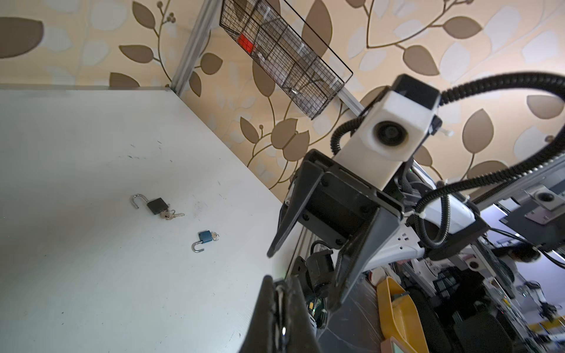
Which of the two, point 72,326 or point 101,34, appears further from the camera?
point 101,34

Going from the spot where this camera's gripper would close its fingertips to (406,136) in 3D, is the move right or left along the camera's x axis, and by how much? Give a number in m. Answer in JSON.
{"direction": "right", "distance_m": 0.084}

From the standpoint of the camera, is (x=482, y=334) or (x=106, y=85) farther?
(x=482, y=334)

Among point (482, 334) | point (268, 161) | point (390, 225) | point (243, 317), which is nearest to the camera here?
point (390, 225)

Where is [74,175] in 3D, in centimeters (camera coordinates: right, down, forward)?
(-39.8, -0.1, 37.6)

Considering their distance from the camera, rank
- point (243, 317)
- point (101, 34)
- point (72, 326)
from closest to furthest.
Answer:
point (72, 326)
point (243, 317)
point (101, 34)

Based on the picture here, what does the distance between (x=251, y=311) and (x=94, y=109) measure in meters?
0.595

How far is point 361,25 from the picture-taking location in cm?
56.4

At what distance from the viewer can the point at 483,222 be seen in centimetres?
35.8

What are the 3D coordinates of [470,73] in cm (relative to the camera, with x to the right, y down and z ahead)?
(50.2, -25.6, 52.4)

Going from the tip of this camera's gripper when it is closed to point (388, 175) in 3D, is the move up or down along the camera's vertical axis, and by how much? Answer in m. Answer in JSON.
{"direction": "up", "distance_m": 0.051}

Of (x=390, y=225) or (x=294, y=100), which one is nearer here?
(x=390, y=225)

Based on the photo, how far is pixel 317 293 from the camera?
0.460 meters

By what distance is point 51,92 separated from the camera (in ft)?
1.469

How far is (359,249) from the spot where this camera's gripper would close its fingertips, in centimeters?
7.4

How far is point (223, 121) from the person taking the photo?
80.6cm

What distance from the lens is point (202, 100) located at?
80.4cm

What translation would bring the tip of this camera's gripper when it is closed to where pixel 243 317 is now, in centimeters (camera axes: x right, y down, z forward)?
(-8.1, 22.8, 32.0)

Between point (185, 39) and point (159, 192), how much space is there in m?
0.536

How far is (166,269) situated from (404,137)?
43.6 cm

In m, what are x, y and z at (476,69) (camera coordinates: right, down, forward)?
(0.512, -0.262, 0.518)

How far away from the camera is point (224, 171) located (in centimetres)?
65.5

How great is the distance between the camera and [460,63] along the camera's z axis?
1.720 ft

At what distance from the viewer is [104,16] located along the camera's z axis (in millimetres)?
468

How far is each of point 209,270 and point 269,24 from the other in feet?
2.170

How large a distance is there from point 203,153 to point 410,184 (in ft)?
1.917

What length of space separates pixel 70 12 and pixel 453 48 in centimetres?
90.9
